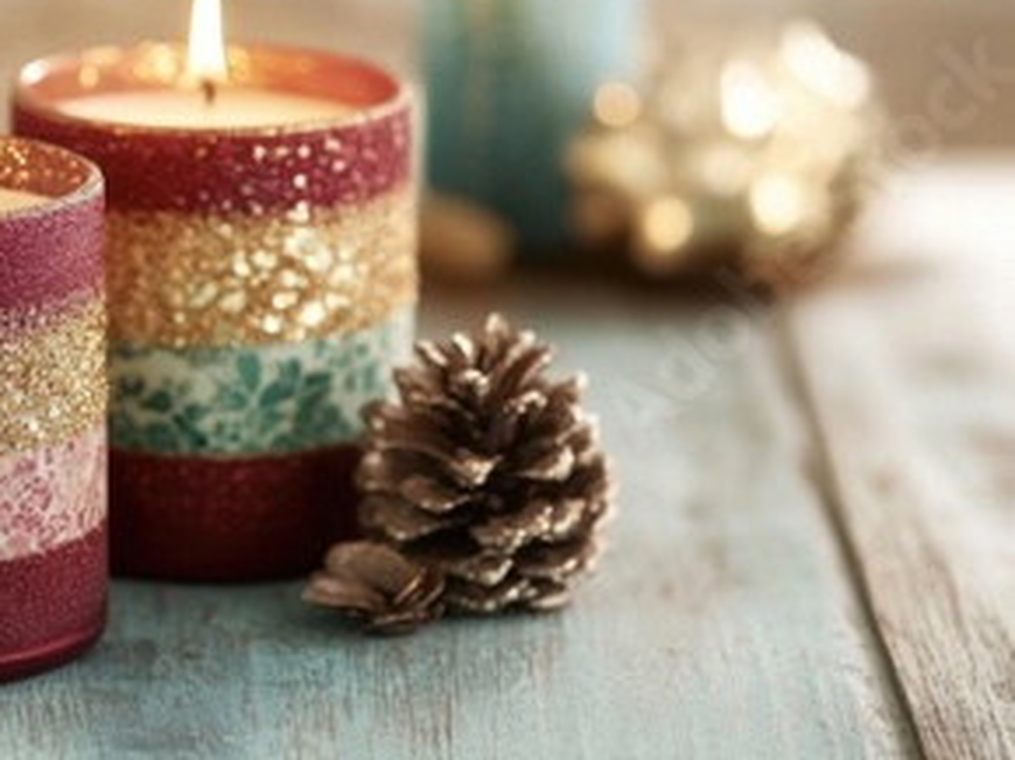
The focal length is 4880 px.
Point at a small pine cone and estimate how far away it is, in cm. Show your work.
Position in the image: (488, 474)
Edge pixels: (442, 344), (533, 607)
Size in pixels = √((533 − 442)² + (607 − 344)²) = 278 px
True size ≈ 5.4 cm
Distance from the camera = focal length × true size ÷ size in pixels = 4880 × 5.4 ÷ 278 = 94.8 cm
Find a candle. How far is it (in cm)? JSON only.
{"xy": [239, 288], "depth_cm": 95.5}
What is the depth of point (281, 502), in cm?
97.3
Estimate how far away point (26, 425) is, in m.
0.899
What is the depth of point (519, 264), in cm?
121.5
